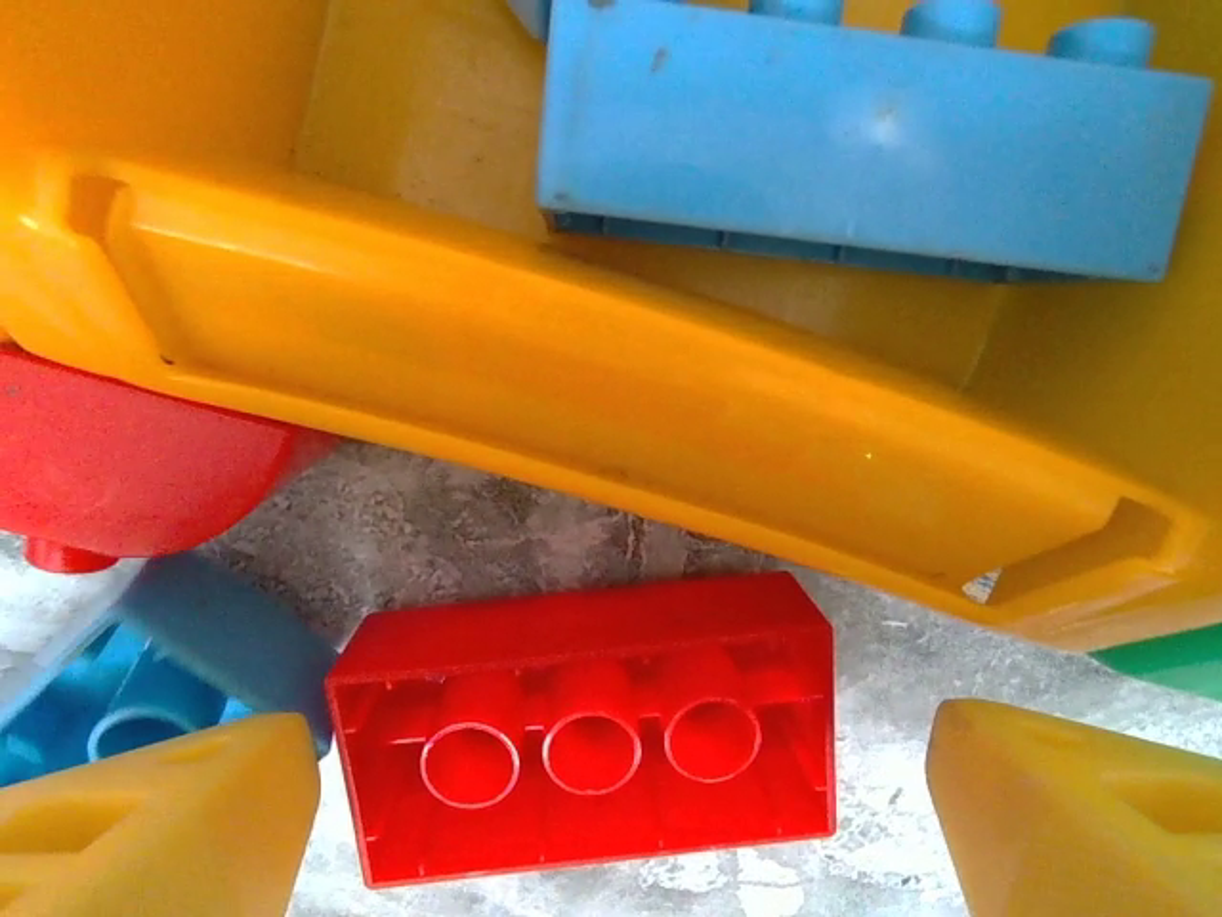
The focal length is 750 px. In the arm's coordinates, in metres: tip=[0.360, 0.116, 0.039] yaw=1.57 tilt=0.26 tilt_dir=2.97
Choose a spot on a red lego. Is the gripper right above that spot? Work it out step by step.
Red lego: pixel (583, 755)
Going straight down, the gripper lands at: (620, 728)
Error right in the picture ≈ -0.005 m
Error up in the picture ≈ -0.005 m
Picture right, in the arm's axes = (cos(yaw), sin(yaw)) = (cos(1.57), sin(1.57)) = (0.001, 1.000)
Picture up, in the arm's axes = (-sin(yaw), cos(yaw)) = (-1.000, 0.001)
Move = error right × picture right + error up × picture up = -0.005 × (0.001, 1.000) + (-0.005) × (-1.000, 0.001) = (0.005, -0.005) m
Goal = tip + move = (0.360, 0.116) + (0.005, -0.005) = (0.365, 0.111) m
Length of the move = √(0.005² + (-0.005)²) = 0.007 m
Lined up (within 0.02 m)? 0.007 < 0.02, so yes
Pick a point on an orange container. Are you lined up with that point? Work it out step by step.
Orange container: pixel (573, 383)
Going straight down, the gripper lands at: (620, 728)
Error right in the picture ≈ -0.005 m
Error up in the picture ≈ 0.046 m
Picture right, in the arm's axes = (cos(yaw), sin(yaw)) = (cos(1.57), sin(1.57)) = (0.001, 1.000)
Picture up, in the arm's axes = (-sin(yaw), cos(yaw)) = (-1.000, 0.001)
Move = error right × picture right + error up × picture up = -0.005 × (0.001, 1.000) + 0.046 × (-1.000, 0.001) = (-0.046, -0.005) m
Goal = tip + move = (0.360, 0.116) + (-0.046, -0.005) = (0.314, 0.111) m
Length of the move = √((-0.046)² + (-0.005)²) = 0.046 m
Lined up (within 0.02 m)? 0.046 ≥ 0.02, so no
